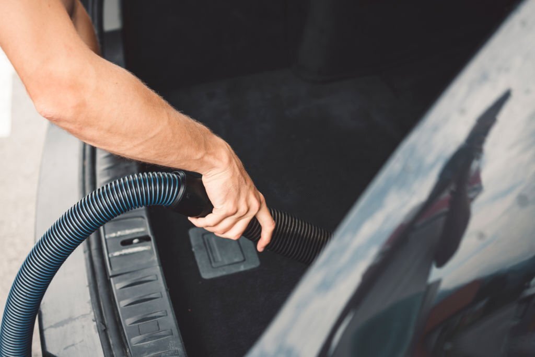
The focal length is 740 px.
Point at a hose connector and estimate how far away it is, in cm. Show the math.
Location: (192, 196)
Endpoints: (183, 171), (198, 217)
Span in pixels = sqrt((198 - 183)^2 + (217 - 171)^2) = 48 px
Real span: about 6.0 cm
Distance from the camera = focal length * real span / span in pixels = 740 * 6.0 / 48 = 92.5 cm
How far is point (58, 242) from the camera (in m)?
0.93
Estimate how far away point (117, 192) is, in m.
0.92
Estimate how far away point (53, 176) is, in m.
1.14
